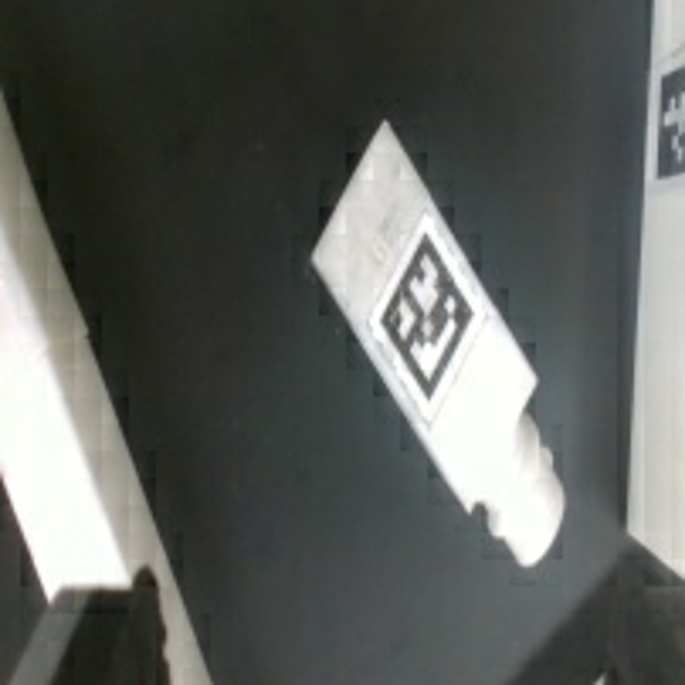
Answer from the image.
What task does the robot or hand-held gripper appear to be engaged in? It appears to be approaching a loose white part, possibly to pick it up for assembly.
So how far away from us is the spot at (530,493) in this picture (cm)? Maybe 16.3 cm.
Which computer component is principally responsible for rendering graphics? The graphics processing unit (GPU).
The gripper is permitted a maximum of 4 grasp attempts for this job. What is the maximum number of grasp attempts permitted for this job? The maximum permitted is 4 grasp attempts.
Judging by depth only, is the point at (581,378) nearer to the viewer than the point at (357,208)? Return a boolean. False
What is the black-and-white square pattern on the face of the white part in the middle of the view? It is a fiducial marker, similar in appearance to an AprilTag.
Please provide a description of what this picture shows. A white block-shaped part with a square black-and-white marker and a narrower rounded end lies on a dark surface, with pale structures along the left and right sides and dark gripper parts at the lower edge.
